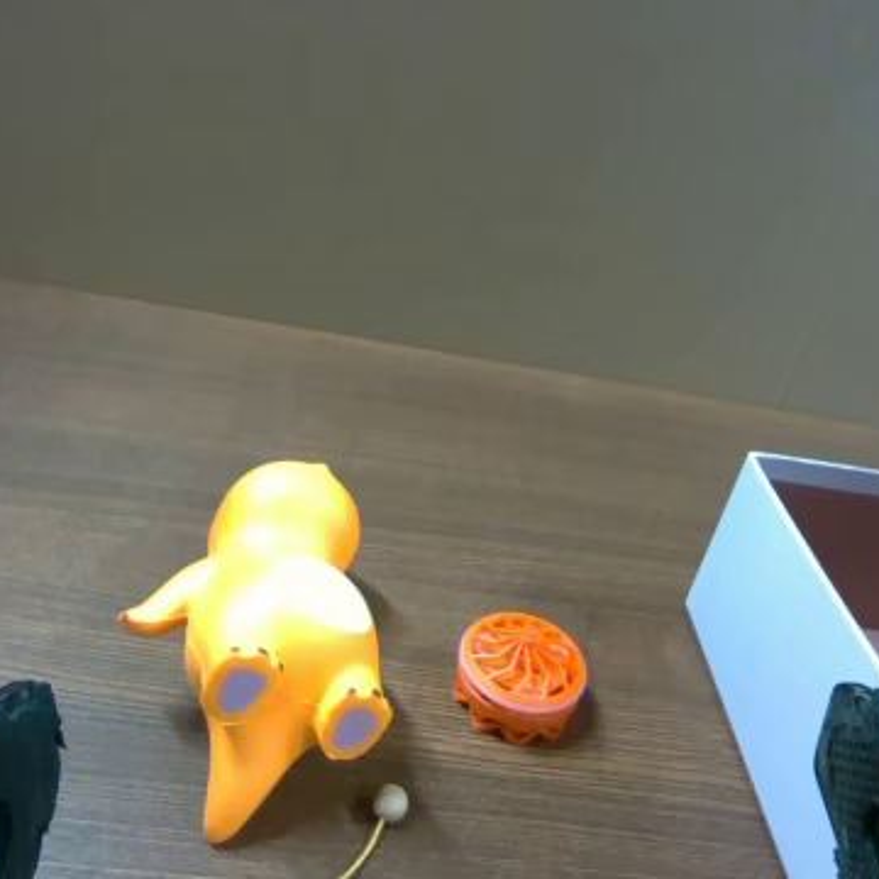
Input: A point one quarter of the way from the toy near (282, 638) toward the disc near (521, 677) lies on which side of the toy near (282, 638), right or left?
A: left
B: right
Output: B
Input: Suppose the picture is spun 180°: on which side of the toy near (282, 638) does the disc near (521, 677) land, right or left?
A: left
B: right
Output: A
